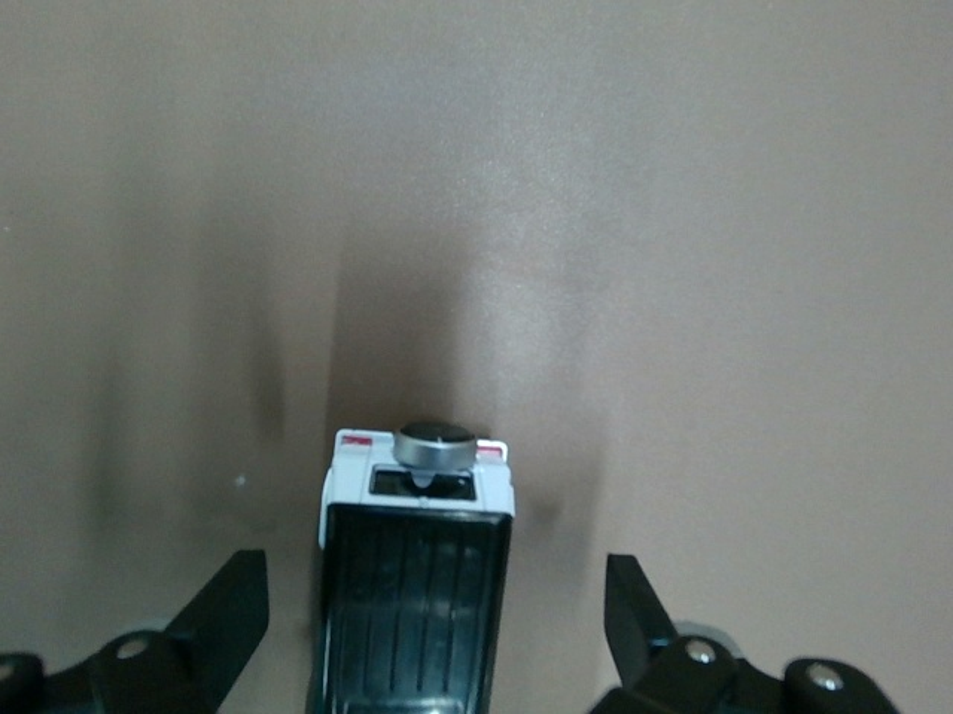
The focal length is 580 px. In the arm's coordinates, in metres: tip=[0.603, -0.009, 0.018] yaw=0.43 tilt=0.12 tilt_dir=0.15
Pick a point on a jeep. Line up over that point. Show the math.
Jeep: at (416, 594)
Going straight down, the gripper lands at: (442, 568)
Error right in the picture ≈ -0.008 m
Error up in the picture ≈ 0.011 m, ignoring height (the point only appears below the landing spot because of the viewpoint)
Picture right, in the arm's axes = (cos(yaw), sin(yaw)) = (cos(0.43), sin(0.43)) = (0.909, 0.417)
Picture up, in the arm's axes = (-sin(yaw), cos(yaw)) = (-0.417, 0.909)
Move = error right × picture right + error up × picture up = -0.008 × (0.909, 0.417) + 0.011 × (-0.417, 0.909) = (-0.012, 0.007) m
New position = tip + move = (0.603, -0.009) + (-0.012, 0.007) = (0.591, -0.002) m
Distance to move = √((-0.012)² + 0.007²) = 0.014 m
Already lined up (within 0.02 m)? 0.014 < 0.02, so yes
